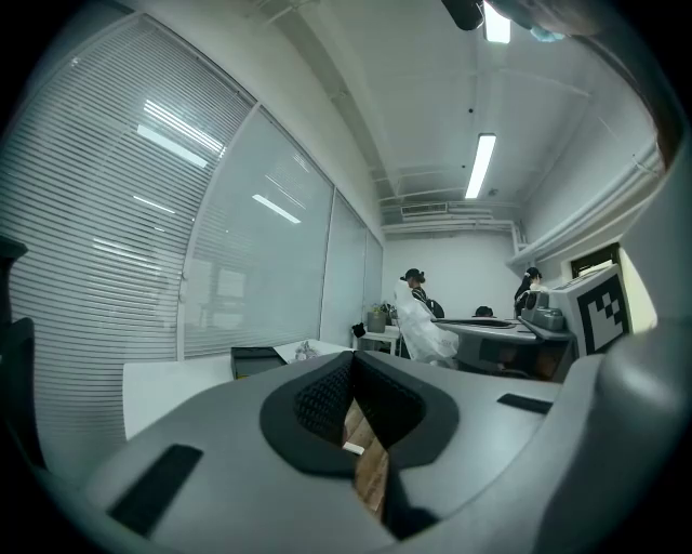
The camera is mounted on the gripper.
From the viewpoint of this shot, is the box at pixel x=260, y=360 under 1 foot away? (Y/N) Answer: N.
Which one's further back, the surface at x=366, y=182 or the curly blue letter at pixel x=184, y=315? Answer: No curly blue letter in this image.
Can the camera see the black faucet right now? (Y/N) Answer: N.
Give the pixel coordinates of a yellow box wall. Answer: Not in view.
